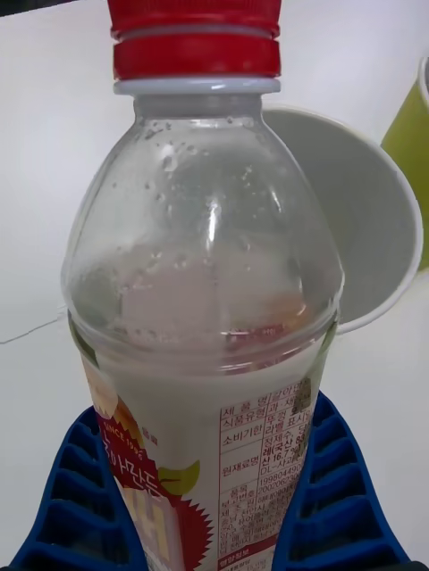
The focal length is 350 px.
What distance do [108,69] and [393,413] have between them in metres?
0.704

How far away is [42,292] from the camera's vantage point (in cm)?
45.9

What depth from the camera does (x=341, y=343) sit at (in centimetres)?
45.9

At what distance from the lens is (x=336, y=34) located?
2.265 ft

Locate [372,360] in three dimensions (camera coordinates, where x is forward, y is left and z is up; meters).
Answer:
(0.454, -0.206, -0.096)

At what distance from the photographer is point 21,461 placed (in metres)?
0.386

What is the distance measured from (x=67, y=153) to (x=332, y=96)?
46.9 cm

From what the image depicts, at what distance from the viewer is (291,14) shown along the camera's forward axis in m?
0.704

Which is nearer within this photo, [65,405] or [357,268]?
[357,268]

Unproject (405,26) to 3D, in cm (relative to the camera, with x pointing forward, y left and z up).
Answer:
(71.5, -39.4, 53.6)

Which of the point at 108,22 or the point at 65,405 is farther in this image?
the point at 108,22

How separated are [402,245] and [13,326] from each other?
17.38 inches

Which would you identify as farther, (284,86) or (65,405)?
(284,86)

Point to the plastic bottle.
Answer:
(205,330)

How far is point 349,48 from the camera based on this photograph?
0.678m

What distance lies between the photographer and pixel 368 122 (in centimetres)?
60.8

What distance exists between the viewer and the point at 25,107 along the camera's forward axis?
22.55 inches

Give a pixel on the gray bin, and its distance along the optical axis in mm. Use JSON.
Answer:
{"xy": [375, 233], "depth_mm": 315}

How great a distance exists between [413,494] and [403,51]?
0.775m
